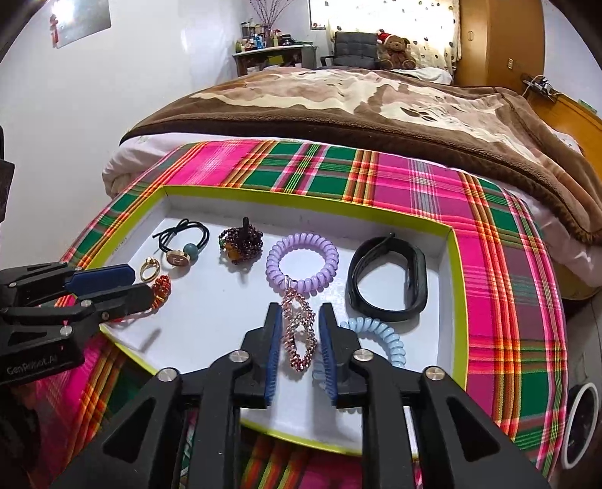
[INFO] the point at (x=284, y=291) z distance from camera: 15.8 cm
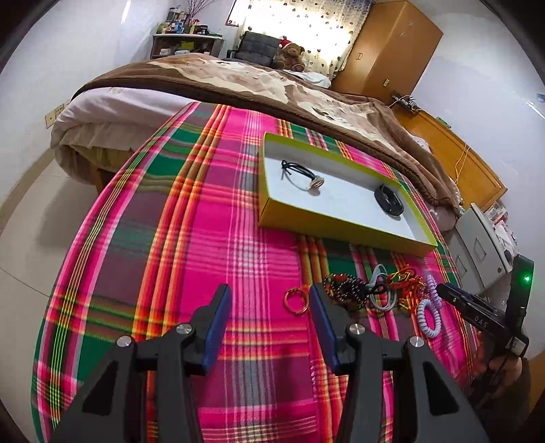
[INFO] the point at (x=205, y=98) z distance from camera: 45.8 cm
